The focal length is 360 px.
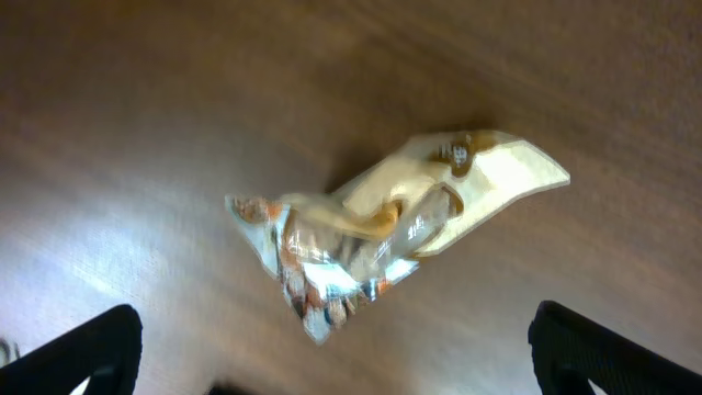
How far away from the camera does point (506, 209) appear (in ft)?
0.907

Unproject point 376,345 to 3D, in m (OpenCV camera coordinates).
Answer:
(0.021, 0.123, 0.297)

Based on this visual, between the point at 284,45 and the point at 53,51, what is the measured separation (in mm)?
193

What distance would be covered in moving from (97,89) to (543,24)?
1.160ft

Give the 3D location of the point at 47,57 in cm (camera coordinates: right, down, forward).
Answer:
(-24.9, -11.5, 28.9)

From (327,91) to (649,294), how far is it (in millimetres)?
298

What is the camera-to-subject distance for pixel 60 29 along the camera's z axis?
0.937 ft

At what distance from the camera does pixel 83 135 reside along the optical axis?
0.295m

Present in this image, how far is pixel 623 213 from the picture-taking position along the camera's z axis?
0.271 meters

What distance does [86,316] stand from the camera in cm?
31.5

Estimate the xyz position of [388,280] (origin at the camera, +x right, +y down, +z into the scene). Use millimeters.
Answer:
(30, 65, 283)

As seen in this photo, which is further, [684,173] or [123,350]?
[684,173]

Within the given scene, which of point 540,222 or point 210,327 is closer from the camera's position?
point 540,222

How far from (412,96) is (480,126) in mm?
57

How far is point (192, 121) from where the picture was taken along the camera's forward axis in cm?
28.7

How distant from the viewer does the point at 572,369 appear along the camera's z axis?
0.081 meters

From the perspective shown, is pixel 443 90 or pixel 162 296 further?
pixel 162 296

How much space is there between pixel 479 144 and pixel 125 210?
0.287 meters

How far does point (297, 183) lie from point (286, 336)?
5.14 inches

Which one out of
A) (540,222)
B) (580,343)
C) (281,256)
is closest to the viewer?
(580,343)

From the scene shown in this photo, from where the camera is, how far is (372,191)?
9.35 inches

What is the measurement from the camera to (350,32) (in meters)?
0.270

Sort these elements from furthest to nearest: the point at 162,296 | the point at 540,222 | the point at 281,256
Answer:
the point at 162,296
the point at 540,222
the point at 281,256
